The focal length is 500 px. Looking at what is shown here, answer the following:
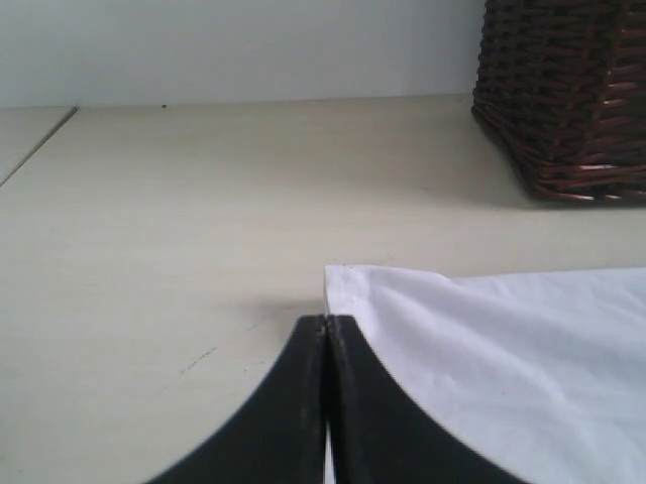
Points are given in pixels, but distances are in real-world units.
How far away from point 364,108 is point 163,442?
487 millimetres

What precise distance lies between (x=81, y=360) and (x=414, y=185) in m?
0.317

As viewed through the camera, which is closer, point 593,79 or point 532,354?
point 532,354

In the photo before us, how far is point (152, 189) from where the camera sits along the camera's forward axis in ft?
1.624

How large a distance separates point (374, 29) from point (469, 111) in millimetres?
158

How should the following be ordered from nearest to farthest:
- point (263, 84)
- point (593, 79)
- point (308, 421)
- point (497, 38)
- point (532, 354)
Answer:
1. point (308, 421)
2. point (532, 354)
3. point (593, 79)
4. point (497, 38)
5. point (263, 84)

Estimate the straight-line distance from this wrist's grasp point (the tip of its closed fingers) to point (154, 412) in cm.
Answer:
20.1

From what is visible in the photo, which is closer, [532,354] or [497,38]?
[532,354]

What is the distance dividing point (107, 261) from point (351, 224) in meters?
0.202

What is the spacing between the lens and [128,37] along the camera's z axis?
0.640m

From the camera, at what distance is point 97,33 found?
25.12 inches

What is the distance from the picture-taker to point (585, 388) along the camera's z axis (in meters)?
0.267

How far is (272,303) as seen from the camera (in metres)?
0.350

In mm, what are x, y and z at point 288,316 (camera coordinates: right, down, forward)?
(-22, 66, 338)

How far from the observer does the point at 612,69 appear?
0.364 meters

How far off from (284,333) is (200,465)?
267 mm

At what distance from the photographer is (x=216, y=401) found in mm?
284

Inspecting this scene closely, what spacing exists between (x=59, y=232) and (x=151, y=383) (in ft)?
0.684

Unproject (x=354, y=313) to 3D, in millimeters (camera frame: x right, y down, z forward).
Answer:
(22, 62, 329)

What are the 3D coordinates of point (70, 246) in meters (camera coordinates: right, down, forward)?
(-0.210, 0.023, 0.419)

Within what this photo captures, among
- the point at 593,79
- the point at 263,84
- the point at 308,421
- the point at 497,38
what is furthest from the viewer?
the point at 263,84

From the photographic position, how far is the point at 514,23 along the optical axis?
48.2 cm

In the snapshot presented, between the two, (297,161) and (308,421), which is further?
(297,161)

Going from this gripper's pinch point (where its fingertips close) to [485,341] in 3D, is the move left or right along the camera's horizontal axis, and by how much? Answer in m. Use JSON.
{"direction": "right", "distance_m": 0.096}

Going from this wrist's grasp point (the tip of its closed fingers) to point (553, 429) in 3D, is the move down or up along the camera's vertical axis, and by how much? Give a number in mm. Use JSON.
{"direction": "down", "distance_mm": 72}

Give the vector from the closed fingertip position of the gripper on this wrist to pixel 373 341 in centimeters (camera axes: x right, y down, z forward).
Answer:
(3.1, 4.4, 18.8)

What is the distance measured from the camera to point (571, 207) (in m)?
0.436
